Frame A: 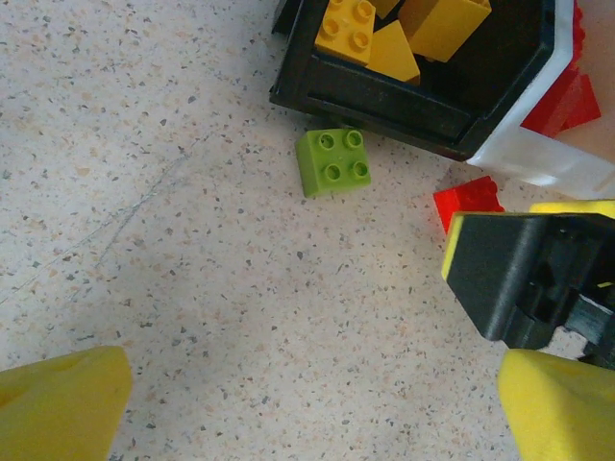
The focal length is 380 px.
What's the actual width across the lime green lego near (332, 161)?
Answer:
Maybe 36 mm.
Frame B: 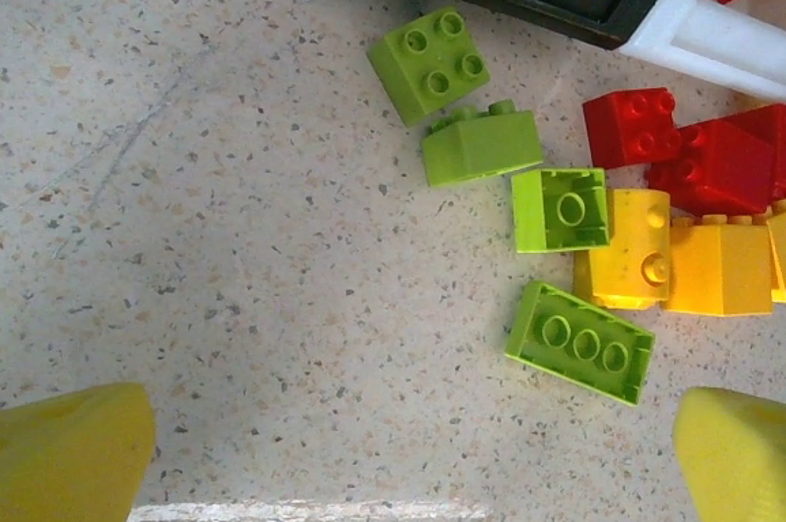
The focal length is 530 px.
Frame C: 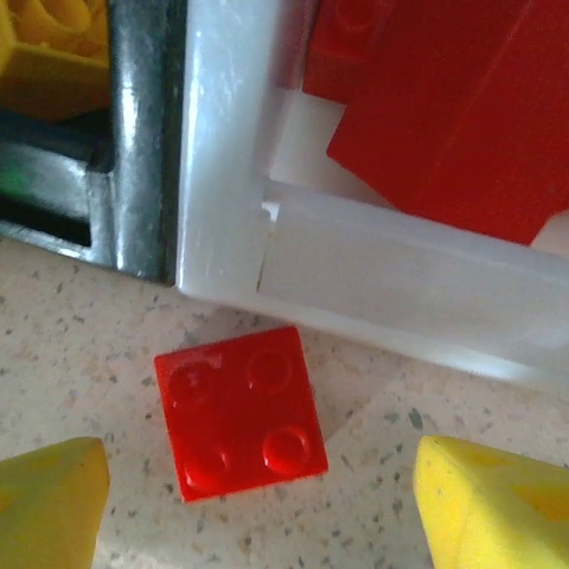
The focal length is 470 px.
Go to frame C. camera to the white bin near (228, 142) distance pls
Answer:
It's roughly 64 mm from the lens.
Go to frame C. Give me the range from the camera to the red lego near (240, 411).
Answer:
Its depth is about 95 mm.
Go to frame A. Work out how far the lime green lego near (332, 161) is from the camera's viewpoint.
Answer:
192 mm or so.
